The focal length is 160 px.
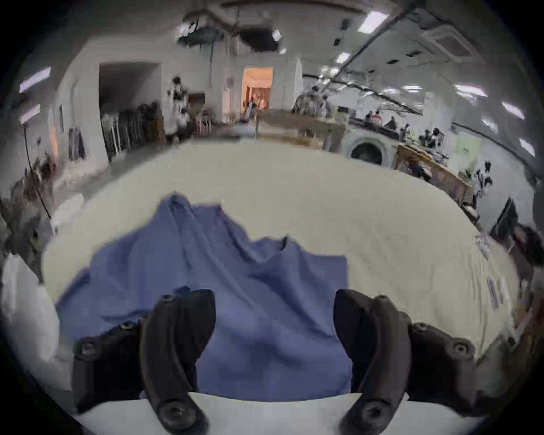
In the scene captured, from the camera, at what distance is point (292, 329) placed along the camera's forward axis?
0.164 meters

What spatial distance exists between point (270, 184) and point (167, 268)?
1.131 feet

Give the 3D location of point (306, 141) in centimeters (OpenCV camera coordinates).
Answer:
(39.6, -89.9, 172.4)

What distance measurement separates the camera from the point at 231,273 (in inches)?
8.62

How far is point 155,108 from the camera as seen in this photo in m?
2.579

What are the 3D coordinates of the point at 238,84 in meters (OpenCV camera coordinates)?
(-1.259, -4.991, 4.579)

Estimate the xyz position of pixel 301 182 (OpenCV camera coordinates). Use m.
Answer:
(0.093, -0.113, 0.499)

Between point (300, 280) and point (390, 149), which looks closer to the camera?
point (300, 280)

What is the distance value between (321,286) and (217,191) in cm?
32.6

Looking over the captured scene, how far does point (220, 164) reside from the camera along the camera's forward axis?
53.8 cm

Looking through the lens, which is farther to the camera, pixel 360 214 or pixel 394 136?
pixel 394 136

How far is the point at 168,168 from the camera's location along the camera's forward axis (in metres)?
0.483

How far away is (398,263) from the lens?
279mm

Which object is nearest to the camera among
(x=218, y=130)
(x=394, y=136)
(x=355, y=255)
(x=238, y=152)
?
(x=355, y=255)

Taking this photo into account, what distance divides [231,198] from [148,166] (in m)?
0.439

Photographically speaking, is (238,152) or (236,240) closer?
(236,240)

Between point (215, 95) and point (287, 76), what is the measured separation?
8.691ft

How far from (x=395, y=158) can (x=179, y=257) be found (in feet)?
6.158

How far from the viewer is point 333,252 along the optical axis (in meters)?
0.288

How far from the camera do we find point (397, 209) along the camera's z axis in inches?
18.41

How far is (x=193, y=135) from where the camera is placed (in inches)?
118.82

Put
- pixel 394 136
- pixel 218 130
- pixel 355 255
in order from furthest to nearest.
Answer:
pixel 218 130 > pixel 394 136 > pixel 355 255
